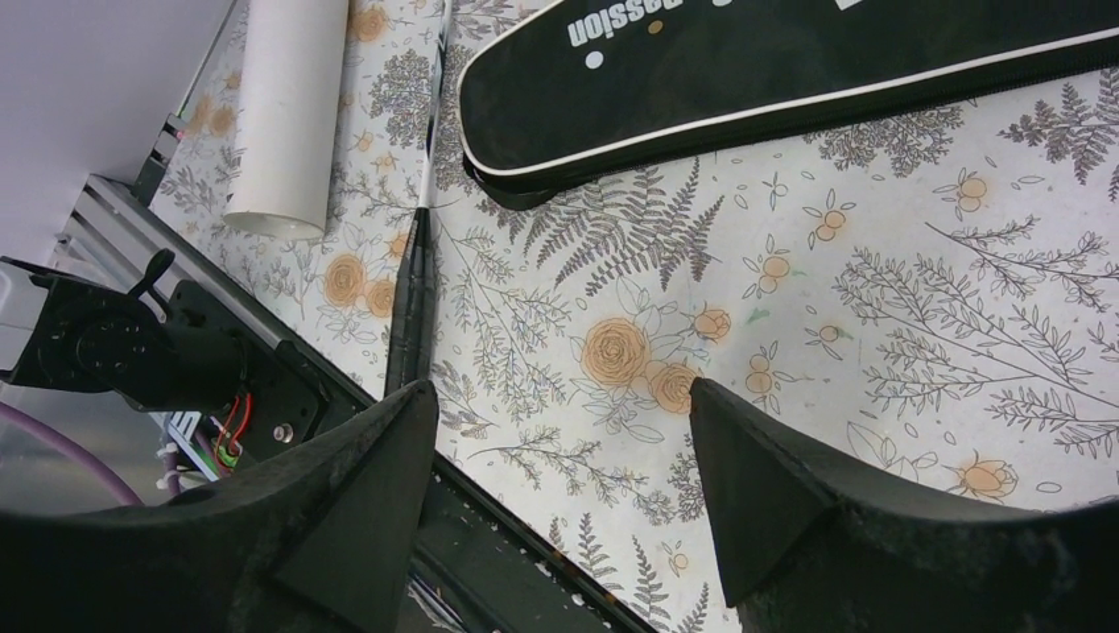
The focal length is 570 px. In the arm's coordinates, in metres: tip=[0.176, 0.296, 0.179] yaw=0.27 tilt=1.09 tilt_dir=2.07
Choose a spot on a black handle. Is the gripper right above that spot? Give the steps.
Black handle: pixel (412, 297)
Where the gripper would land: (697, 406)
Offset right in the image ≈ -0.172 m
Offset up in the image ≈ 0.072 m
Image right, in the arm's axes = (cos(yaw), sin(yaw)) = (cos(0.27), sin(0.27)) = (0.964, 0.267)
Image up, in the arm's axes = (-sin(yaw), cos(yaw)) = (-0.267, 0.964)
Move = offset right * image right + offset up * image up = -0.172 * (0.964, 0.267) + 0.072 * (-0.267, 0.964) = (-0.185, 0.023) m
Goal = tip + move = (0.176, 0.296) + (-0.185, 0.023) = (-0.009, 0.319) m
Distance to move = sqrt((-0.185)^2 + 0.023^2) = 0.186 m
Lined up (within 0.02 m)? 0.186 >= 0.02, so no
